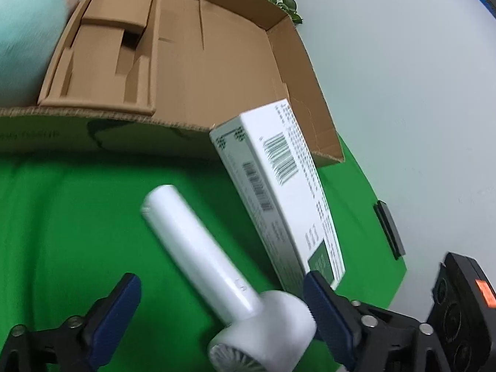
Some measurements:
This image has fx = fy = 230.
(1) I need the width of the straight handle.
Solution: I'd estimate 0.035 metres.
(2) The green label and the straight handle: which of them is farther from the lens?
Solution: The green label, I'd say.
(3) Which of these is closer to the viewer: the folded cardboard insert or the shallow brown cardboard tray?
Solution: Going with the folded cardboard insert.
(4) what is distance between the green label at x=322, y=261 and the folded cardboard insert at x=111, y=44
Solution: 0.288 metres or so.
